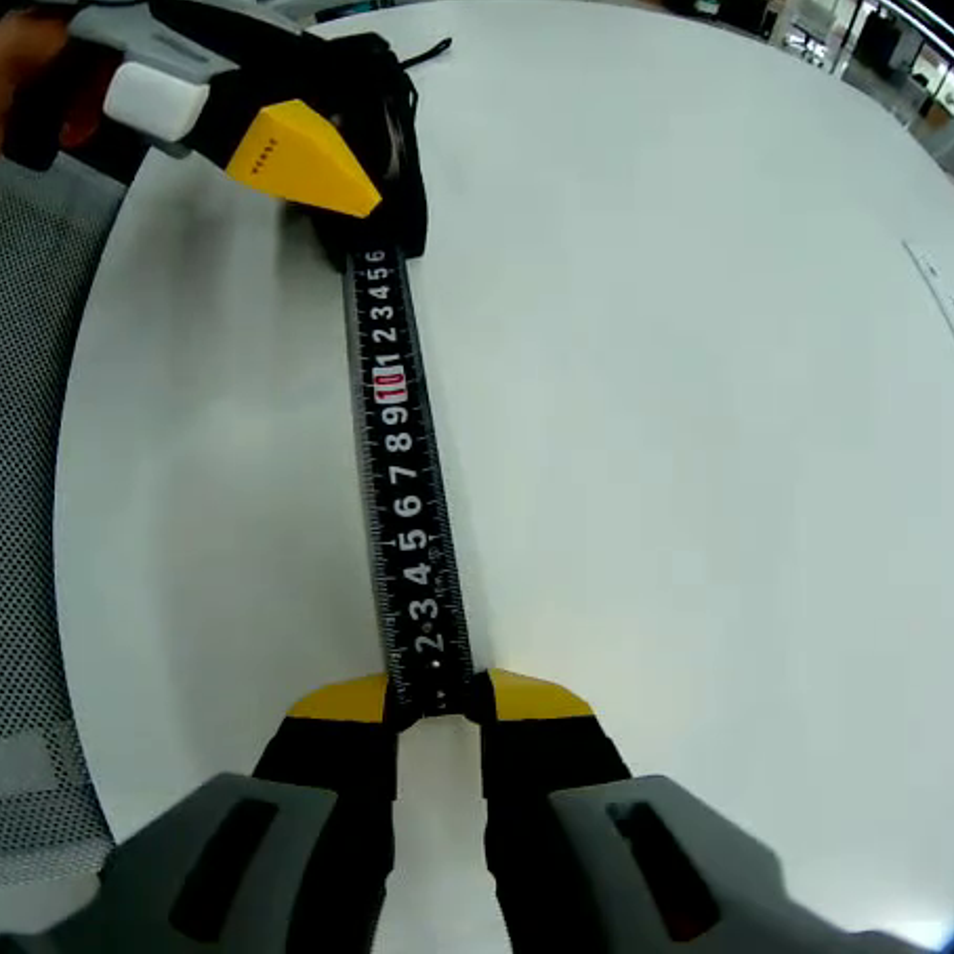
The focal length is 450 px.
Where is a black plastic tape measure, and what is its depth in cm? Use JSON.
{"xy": [417, 585], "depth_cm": 11.7}
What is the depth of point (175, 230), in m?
0.192
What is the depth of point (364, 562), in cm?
13.6
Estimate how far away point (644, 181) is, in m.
0.176
